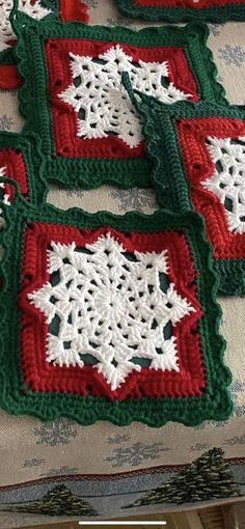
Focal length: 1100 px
the crocheted square at column 100, row 94 measured width (centimeters):
12
the crocheted square at column 100, row 94 z distance from camera (centimeters):
70
